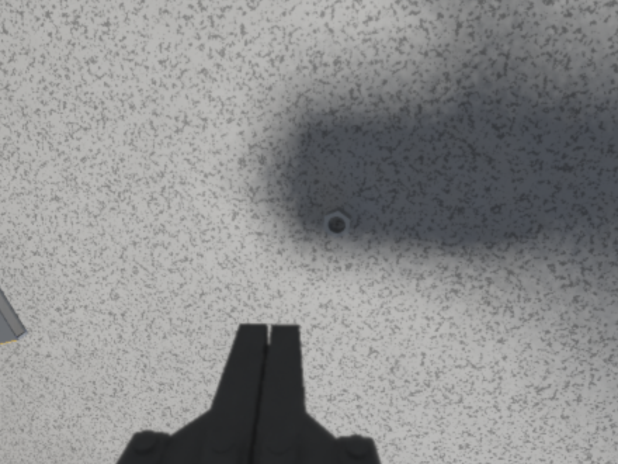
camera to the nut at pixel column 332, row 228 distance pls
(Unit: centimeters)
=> 21.1 cm
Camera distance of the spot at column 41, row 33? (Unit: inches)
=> 8.2 in
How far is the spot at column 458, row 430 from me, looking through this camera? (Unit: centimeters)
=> 24.5 cm
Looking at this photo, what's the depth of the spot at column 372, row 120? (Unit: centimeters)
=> 19.1 cm
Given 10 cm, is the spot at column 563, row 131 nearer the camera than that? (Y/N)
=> N
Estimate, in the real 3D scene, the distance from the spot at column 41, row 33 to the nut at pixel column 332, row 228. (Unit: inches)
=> 7.1 in
